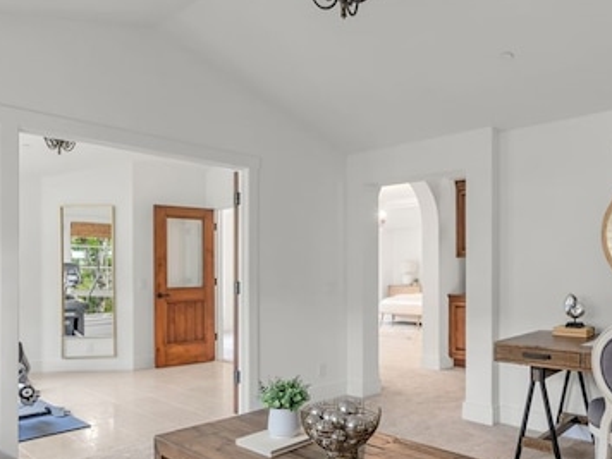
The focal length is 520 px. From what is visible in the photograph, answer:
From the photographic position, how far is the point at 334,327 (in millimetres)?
5027

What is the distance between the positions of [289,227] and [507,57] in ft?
7.60

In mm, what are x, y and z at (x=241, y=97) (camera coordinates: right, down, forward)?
(-496, -1077, 4512)

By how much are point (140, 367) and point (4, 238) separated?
351cm

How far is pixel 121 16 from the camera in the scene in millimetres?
3732

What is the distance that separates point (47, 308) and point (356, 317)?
150 inches

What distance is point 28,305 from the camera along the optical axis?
6.63 metres

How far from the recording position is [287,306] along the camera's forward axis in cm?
468

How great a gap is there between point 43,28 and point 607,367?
389 centimetres

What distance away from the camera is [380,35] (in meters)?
3.42

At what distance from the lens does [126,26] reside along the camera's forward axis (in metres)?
3.94

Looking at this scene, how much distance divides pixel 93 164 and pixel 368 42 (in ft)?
14.1

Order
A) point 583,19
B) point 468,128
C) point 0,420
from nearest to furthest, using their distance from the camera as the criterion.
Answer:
point 583,19
point 0,420
point 468,128

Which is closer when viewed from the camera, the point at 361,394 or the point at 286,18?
the point at 286,18

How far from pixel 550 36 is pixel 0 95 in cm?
328

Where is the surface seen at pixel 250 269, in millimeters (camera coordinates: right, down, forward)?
(-435, 336, 4428)

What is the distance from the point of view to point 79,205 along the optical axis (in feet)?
22.2

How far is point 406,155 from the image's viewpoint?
4.68m

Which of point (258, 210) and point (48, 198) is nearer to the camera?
point (258, 210)

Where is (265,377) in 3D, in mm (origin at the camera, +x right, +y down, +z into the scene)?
(-320, 1253, 4449)

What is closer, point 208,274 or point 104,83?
point 104,83

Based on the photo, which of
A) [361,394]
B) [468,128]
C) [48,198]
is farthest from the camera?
[48,198]

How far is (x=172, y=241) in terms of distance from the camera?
698 centimetres
